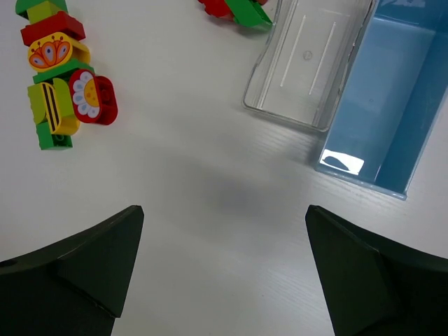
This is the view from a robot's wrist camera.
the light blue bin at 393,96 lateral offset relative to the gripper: 17.1 centimeters to the right
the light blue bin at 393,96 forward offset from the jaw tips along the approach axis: 15.7 centimeters
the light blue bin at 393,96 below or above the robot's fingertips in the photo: above
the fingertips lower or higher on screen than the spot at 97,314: higher
